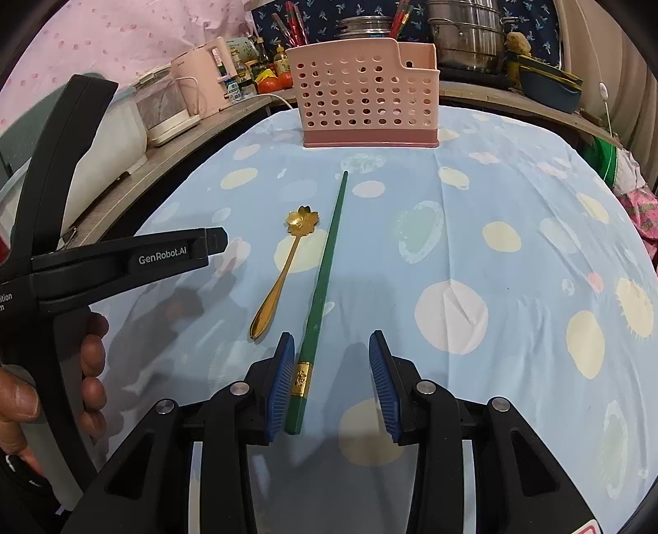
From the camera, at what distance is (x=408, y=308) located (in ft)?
0.47

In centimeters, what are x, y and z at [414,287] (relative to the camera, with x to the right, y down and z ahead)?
(5.3, 1.2, 15.3)

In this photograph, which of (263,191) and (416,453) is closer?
(416,453)

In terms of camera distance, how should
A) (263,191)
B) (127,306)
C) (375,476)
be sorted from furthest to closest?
(263,191) → (127,306) → (375,476)

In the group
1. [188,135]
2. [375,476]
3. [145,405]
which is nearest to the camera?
[375,476]

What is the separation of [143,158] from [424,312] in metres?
0.59

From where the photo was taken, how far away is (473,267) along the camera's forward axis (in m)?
0.15

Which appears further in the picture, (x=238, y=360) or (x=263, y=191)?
(x=263, y=191)

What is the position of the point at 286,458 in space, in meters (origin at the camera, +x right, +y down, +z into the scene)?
(-0.021, 0.093, 0.099)

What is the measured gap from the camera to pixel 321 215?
0.22 meters

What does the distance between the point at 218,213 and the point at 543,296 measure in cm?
30.2

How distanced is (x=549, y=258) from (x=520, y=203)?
70mm

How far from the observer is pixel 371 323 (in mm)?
142

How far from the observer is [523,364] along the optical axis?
0.10 metres

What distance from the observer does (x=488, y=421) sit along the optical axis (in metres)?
0.06

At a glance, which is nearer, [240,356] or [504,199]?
[240,356]

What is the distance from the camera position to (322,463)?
0.312 ft

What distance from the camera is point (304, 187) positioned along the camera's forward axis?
0.831ft

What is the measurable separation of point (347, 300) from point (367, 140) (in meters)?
0.24

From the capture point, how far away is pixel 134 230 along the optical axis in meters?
0.33

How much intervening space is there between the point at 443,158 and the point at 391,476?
0.973ft

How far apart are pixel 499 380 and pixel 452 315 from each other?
1.91 inches

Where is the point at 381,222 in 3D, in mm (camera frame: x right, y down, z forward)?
(41, -36, 198)
